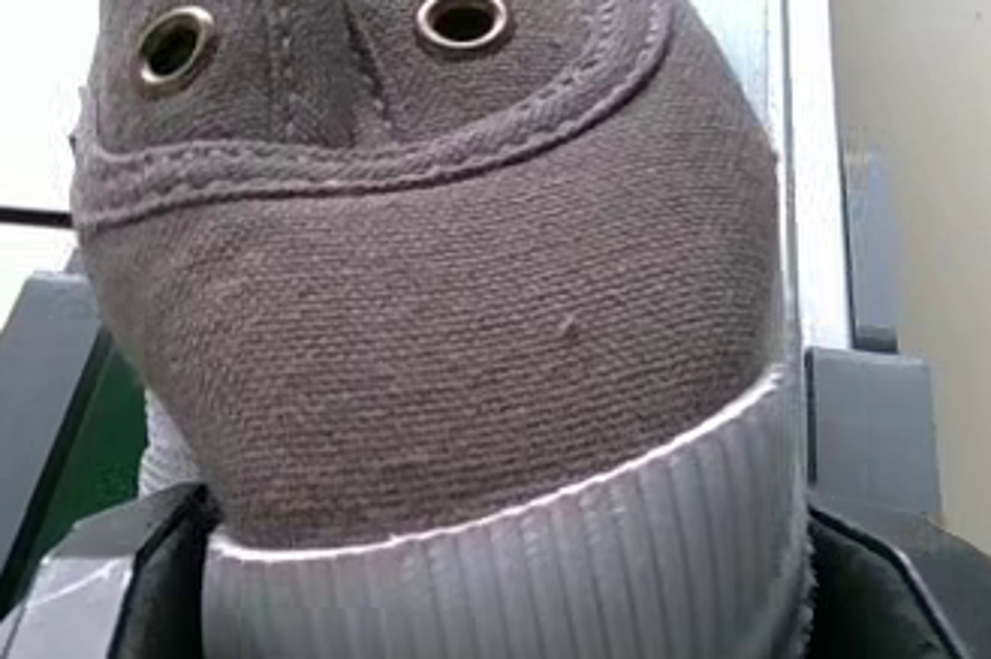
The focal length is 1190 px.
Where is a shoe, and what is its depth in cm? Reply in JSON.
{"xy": [447, 344], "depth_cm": 7.7}
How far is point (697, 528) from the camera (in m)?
0.07
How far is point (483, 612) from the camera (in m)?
0.07
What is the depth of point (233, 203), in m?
0.08
